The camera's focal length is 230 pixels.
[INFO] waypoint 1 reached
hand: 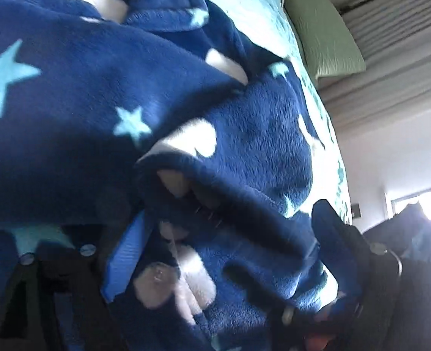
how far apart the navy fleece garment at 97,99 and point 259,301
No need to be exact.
148 mm

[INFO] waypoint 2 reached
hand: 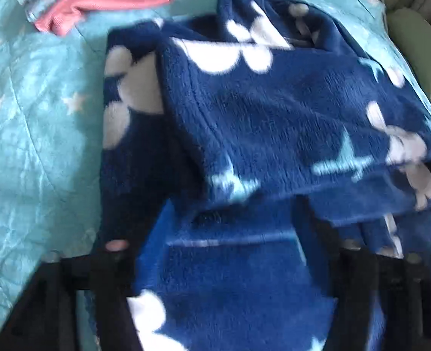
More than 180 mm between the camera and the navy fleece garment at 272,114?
no

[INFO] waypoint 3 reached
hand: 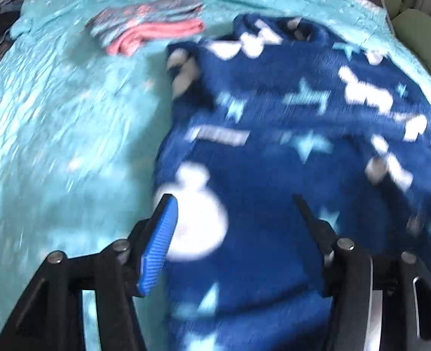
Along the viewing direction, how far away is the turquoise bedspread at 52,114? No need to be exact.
297 mm

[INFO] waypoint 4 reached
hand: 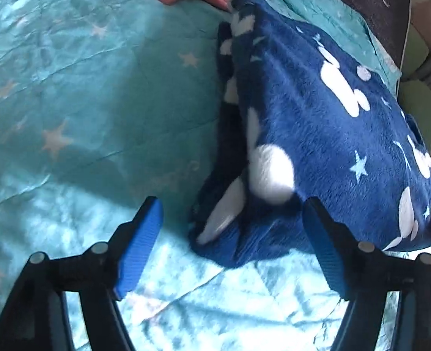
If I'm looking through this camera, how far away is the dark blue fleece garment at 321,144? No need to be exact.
141 mm

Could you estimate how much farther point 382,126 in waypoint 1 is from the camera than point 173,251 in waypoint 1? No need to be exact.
781 mm

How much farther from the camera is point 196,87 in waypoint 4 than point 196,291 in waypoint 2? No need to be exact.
73 mm

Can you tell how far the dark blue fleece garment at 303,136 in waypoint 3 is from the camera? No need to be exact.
220 mm

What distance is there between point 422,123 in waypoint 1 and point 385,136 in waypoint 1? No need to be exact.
222 mm

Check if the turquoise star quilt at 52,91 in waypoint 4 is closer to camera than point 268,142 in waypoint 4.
no

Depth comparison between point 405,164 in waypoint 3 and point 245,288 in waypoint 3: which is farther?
point 405,164 in waypoint 3

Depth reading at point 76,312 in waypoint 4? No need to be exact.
98 mm

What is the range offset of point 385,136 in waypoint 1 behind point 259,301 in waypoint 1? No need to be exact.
823 mm

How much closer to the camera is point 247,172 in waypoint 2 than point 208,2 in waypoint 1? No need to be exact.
113 mm

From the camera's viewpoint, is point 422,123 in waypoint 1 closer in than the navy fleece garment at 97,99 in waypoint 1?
no

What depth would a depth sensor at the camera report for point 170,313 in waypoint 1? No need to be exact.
125 mm

